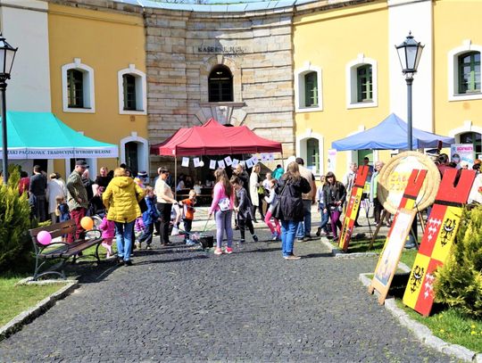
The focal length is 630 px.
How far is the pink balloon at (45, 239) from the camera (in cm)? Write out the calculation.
Edges: (36, 238), (52, 238)
Real span ≈ 23.5 cm
Span in pixels = 52 - 36 = 16 px
Distance = focal length × real span / span in pixels = 630 × 23.5 / 16 = 925.3 cm
